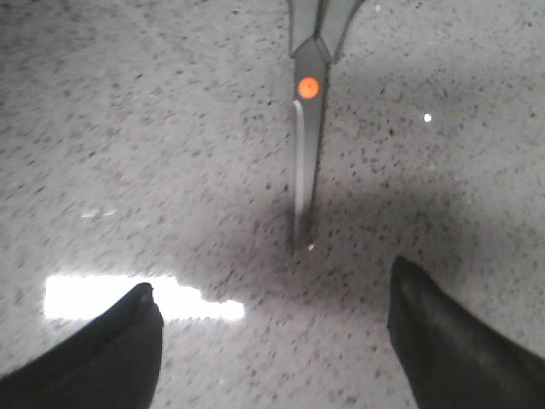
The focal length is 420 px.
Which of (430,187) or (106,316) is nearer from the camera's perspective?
(106,316)

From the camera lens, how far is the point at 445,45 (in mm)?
213

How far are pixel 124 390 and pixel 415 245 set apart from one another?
15.8 cm

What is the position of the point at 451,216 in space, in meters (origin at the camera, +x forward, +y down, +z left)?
(0.210, 0.011, -0.090)

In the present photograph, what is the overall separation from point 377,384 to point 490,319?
64mm

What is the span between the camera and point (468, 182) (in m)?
0.210

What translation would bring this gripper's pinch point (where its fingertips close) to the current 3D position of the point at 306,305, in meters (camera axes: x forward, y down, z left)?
(0.091, 0.023, -0.015)

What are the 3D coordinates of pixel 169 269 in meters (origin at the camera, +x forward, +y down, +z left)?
(0.207, 0.037, 0.050)

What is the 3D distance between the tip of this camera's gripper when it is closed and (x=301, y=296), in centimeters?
9.4

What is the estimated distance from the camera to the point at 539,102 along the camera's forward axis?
213 mm

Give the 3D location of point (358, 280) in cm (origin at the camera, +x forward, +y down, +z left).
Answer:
(20.8, 4.3, -4.4)

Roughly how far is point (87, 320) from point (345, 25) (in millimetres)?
190

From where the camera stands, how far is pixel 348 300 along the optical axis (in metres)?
0.207

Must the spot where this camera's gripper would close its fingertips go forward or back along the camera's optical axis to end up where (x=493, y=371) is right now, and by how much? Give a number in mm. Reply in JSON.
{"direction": "back", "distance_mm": 47}

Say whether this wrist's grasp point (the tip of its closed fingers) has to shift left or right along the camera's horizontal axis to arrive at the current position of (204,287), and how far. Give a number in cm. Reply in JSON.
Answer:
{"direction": "left", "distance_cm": 3.5}

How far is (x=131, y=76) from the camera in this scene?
21.0 centimetres

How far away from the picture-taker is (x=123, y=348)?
91 millimetres

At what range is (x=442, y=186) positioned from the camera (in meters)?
0.210

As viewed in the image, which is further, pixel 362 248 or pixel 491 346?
pixel 362 248

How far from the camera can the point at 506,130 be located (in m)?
0.212

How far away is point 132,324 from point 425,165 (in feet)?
0.540

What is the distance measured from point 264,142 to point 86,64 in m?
0.096

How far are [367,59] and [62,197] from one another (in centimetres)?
16.6

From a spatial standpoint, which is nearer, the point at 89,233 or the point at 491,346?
the point at 491,346

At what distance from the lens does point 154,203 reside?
20.8 cm
